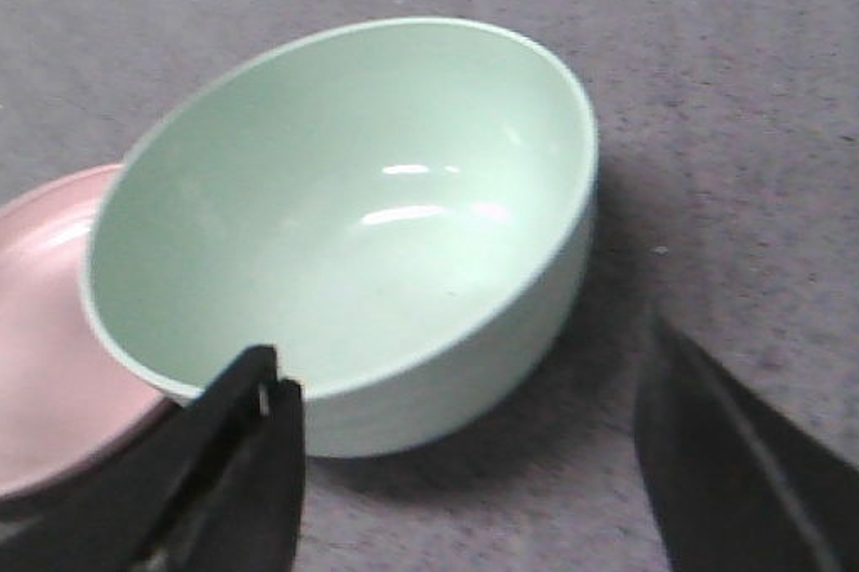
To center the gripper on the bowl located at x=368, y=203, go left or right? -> Left
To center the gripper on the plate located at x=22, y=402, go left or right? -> Left
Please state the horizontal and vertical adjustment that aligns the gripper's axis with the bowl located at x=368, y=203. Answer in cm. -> Left by 4.4 cm, down by 8.7 cm
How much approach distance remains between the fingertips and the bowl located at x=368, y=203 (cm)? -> About 27.8 cm
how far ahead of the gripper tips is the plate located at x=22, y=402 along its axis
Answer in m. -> About 0.234 m
